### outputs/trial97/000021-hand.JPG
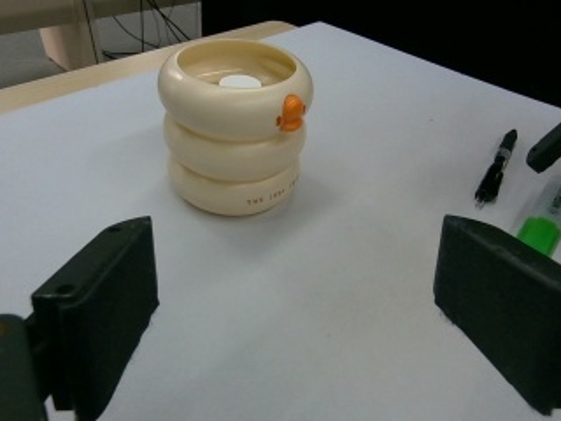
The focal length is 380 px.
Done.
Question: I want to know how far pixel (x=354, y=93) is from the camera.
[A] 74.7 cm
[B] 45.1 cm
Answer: B

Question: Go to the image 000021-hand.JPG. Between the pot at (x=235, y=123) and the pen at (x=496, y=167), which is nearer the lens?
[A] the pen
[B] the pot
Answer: B

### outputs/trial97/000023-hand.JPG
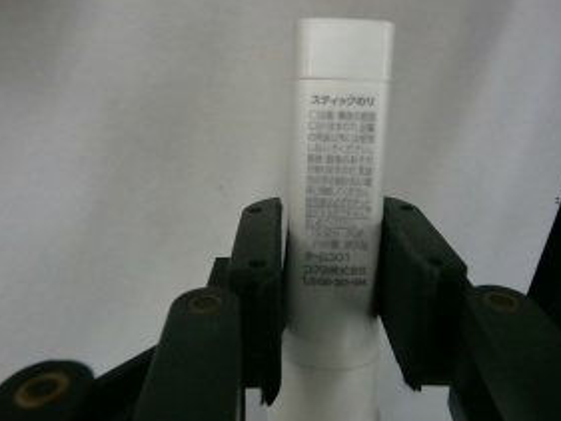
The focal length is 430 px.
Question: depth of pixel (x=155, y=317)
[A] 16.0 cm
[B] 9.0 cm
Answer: A

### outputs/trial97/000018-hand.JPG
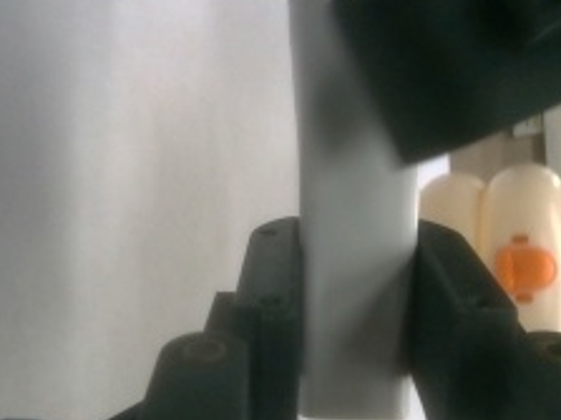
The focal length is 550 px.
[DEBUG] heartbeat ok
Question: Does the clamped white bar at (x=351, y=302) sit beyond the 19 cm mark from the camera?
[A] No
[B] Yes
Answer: A

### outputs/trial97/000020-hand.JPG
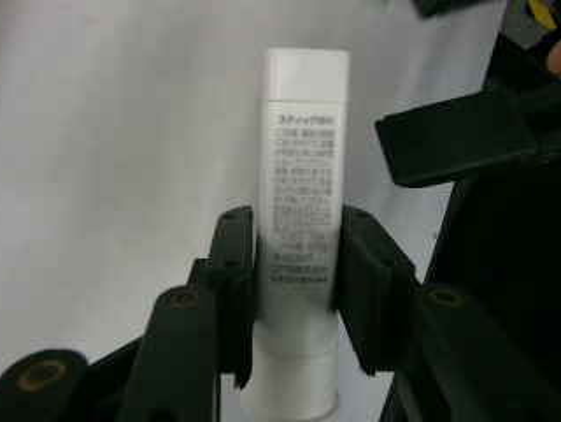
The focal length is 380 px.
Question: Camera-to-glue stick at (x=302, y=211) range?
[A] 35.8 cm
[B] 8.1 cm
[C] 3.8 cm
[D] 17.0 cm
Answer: B

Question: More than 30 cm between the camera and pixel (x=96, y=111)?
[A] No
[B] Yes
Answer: A

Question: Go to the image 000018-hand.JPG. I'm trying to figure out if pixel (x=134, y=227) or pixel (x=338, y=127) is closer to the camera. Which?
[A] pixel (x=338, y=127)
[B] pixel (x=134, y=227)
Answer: A

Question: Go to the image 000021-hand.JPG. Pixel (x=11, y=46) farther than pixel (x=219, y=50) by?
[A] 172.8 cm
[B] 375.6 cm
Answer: A

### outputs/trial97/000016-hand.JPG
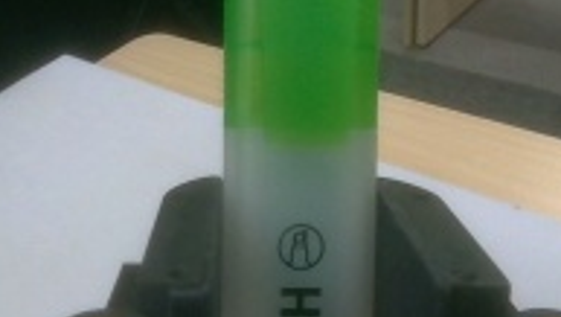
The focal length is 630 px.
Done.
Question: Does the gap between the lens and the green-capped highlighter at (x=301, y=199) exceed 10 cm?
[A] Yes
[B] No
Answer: B

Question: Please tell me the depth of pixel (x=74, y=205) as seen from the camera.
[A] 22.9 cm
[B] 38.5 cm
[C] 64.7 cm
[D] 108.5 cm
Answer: B

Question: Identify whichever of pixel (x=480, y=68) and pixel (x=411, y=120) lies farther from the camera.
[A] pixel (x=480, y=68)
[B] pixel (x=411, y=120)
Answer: A

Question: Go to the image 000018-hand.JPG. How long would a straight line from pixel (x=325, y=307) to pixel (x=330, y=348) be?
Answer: 0.7 cm

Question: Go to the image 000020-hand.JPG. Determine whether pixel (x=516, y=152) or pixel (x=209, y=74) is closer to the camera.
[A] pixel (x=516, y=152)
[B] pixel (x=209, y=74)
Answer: A

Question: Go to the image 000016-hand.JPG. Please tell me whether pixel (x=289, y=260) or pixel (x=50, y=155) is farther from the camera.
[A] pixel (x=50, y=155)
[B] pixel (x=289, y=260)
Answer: A

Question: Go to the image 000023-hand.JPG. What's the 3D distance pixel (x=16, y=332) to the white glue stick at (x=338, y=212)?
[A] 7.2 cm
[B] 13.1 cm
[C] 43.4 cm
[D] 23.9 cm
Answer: B

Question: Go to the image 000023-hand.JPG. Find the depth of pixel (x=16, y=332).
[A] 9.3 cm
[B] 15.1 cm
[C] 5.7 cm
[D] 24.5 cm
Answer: B

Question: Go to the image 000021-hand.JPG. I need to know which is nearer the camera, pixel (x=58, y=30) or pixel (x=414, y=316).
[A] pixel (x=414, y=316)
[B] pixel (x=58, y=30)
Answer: A

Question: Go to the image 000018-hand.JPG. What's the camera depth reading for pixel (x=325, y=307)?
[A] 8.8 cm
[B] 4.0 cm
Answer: A

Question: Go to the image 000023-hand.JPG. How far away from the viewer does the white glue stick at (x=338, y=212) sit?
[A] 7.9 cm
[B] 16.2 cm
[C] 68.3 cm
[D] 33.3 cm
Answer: A

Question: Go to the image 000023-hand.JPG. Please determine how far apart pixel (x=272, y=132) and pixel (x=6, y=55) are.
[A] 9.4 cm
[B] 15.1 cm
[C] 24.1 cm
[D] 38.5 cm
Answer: A

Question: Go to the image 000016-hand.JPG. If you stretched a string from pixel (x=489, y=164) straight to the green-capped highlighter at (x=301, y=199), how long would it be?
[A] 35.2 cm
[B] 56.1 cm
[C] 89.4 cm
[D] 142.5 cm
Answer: A

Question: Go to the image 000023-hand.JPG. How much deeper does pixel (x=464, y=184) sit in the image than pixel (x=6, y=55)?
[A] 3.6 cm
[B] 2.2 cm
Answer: A

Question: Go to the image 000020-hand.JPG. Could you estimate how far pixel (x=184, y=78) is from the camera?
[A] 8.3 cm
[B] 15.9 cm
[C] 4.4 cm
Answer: B

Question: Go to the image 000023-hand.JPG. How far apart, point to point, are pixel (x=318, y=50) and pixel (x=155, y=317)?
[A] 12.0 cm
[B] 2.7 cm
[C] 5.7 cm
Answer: A

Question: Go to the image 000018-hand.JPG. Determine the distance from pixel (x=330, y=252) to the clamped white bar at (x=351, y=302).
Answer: 0.9 cm

